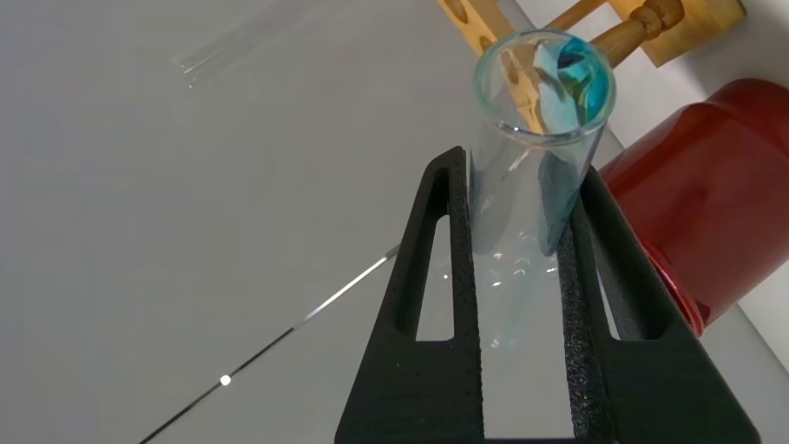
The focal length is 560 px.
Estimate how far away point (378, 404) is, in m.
0.07
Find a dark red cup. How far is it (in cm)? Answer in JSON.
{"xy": [729, 182], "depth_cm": 21.5}
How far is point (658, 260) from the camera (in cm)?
20.7
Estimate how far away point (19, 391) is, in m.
0.39
